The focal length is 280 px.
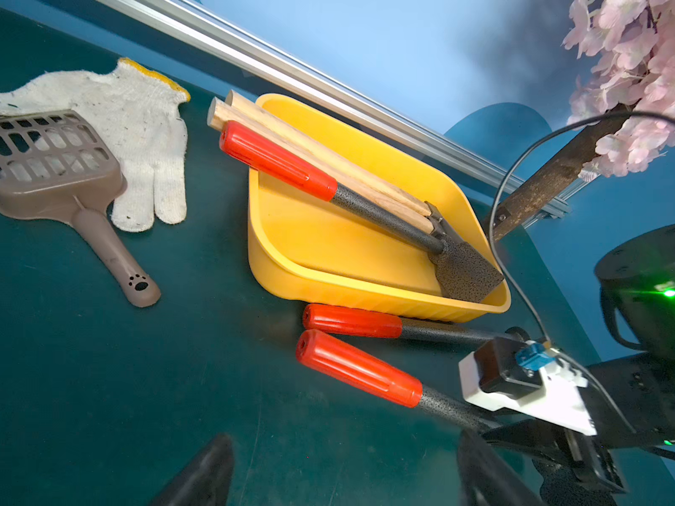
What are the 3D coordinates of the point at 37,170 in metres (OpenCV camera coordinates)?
(-0.219, -0.056, 0.218)

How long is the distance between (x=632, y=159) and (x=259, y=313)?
0.50m

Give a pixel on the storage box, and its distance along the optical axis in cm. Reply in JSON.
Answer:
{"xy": [339, 294], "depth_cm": 26.4}

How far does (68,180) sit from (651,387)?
0.45 meters

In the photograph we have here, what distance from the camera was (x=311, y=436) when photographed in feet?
0.74

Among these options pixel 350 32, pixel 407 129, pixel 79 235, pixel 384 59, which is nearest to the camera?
pixel 79 235

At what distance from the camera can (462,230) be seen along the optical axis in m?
0.44

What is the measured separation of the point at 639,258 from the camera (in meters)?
0.19

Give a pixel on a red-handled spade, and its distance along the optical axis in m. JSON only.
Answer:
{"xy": [282, 165], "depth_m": 0.257}

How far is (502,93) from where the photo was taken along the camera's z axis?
50.7 centimetres

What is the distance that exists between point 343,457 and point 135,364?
0.17 m

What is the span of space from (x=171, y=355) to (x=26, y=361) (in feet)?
0.26

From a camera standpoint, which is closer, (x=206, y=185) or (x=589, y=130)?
(x=206, y=185)

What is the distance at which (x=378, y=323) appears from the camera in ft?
0.96

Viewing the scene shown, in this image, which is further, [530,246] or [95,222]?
[530,246]

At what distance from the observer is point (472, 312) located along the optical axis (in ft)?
1.09

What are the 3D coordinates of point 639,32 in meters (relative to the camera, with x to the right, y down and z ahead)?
(0.333, -0.227, 0.324)

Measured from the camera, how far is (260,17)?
1.220 feet

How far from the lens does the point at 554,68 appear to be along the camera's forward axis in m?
0.49
